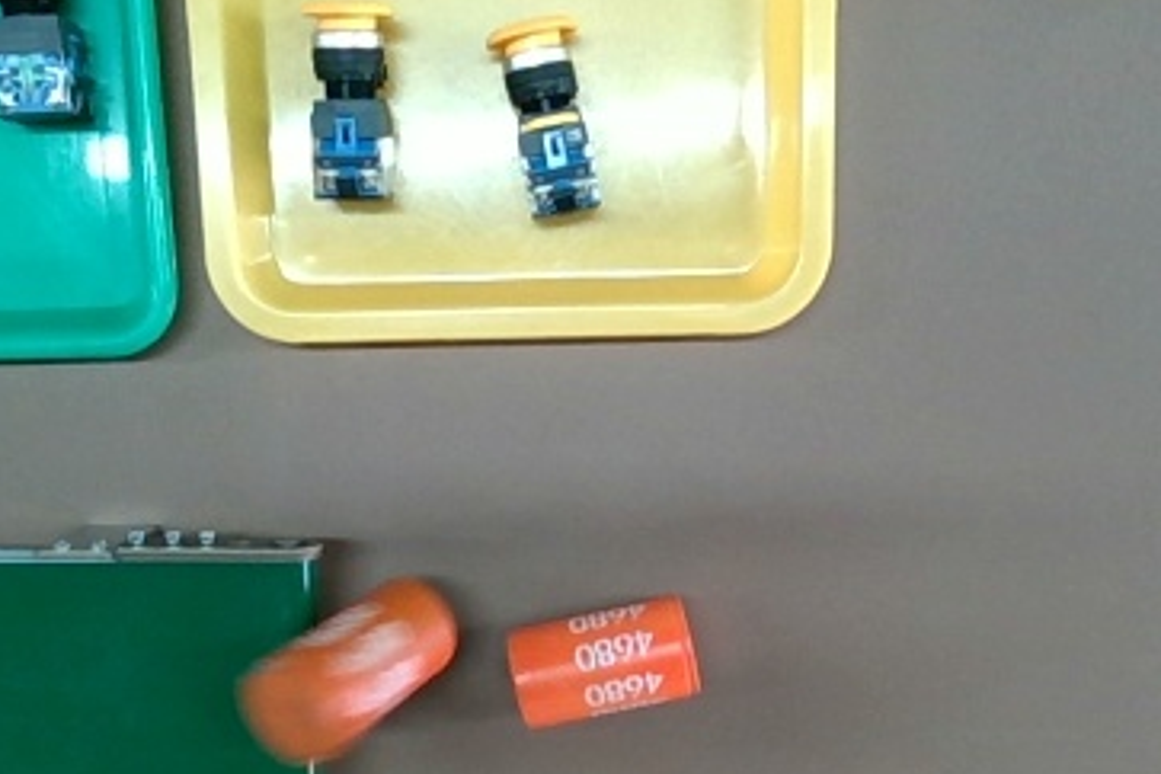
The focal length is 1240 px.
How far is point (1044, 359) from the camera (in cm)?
55.5
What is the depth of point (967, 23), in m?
0.53
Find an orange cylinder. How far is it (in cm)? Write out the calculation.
Location: (353, 670)
Edges: (257, 734), (450, 614)
Size in the image = sqrt((450 - 257)^2 + (734 - 614)^2) = 227 px
Real size: about 9.8 cm
Depth = focal length * real size / size in the image = 1240 * 9.8 / 227 = 53.5 cm
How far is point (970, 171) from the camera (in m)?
0.54
